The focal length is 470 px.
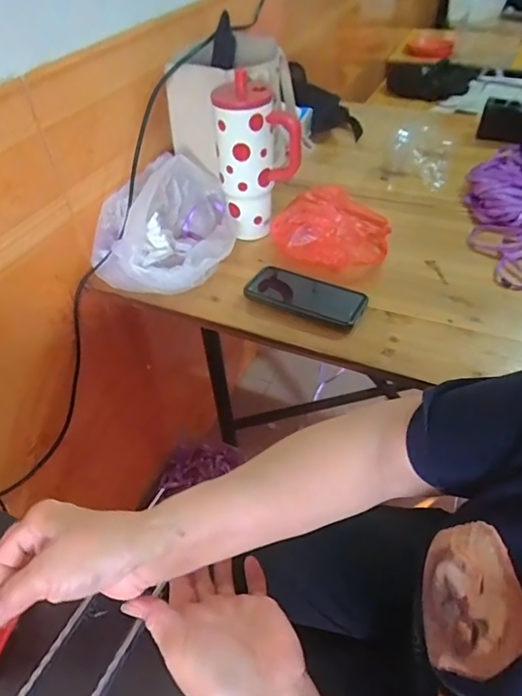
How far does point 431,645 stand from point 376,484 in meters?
0.11

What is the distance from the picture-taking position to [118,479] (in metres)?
1.05

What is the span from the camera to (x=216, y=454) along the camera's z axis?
117.4cm

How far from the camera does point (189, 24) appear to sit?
32.61 inches

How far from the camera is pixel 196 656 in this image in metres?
0.30

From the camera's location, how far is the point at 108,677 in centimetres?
34.2

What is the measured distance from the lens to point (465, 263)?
0.71m

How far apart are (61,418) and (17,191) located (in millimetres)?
351

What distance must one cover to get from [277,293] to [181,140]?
0.31 m

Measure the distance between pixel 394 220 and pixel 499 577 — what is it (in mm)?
620

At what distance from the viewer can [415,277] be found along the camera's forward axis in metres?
0.69

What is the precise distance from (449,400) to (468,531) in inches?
3.65

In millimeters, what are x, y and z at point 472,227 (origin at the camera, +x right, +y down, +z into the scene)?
(340, -193, 760)

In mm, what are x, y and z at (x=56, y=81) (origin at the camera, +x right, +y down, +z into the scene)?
(-256, -333, 591)

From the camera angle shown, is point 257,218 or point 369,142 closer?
point 257,218

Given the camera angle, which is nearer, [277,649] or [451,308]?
[277,649]

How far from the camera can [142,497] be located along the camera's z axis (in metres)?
1.07

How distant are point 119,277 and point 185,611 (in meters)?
0.49

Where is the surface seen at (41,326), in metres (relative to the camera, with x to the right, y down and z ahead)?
(-0.315, -0.031, 0.678)

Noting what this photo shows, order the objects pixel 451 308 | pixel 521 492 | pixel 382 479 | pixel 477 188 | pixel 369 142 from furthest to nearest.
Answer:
pixel 369 142, pixel 477 188, pixel 451 308, pixel 382 479, pixel 521 492

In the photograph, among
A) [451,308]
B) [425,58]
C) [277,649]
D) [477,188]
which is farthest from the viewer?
[425,58]

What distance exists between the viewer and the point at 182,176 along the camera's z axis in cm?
77.2
